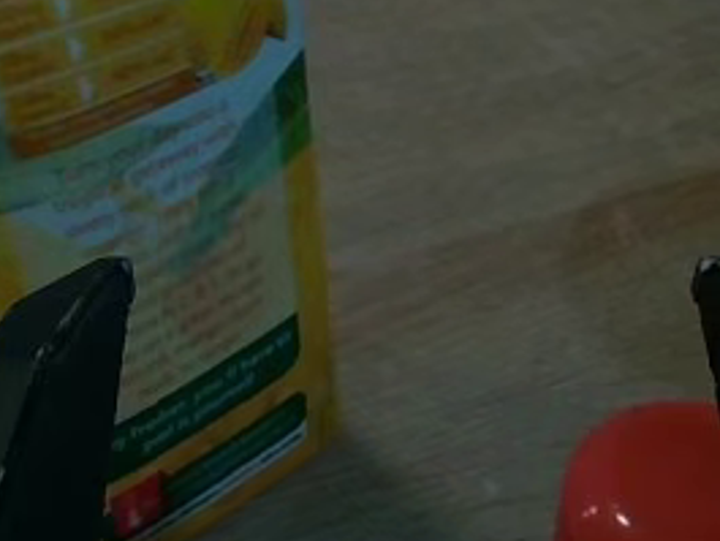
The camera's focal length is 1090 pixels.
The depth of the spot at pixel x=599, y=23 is 382 millimeters.
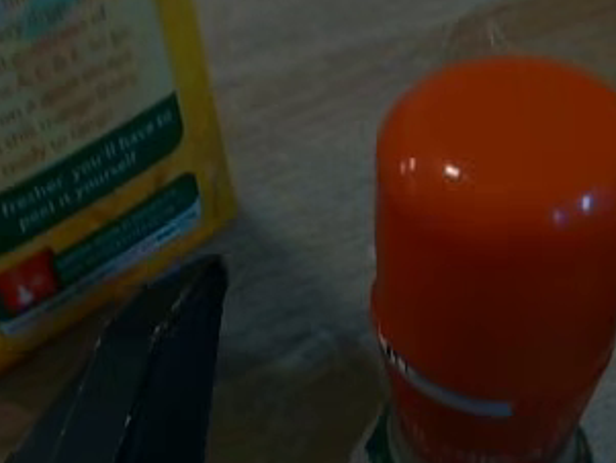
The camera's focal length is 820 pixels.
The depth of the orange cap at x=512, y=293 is 74 millimeters.
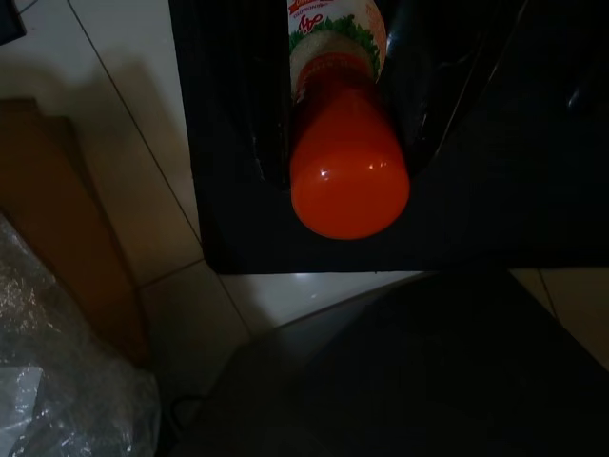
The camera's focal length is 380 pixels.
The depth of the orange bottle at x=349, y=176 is 71 millimeters.
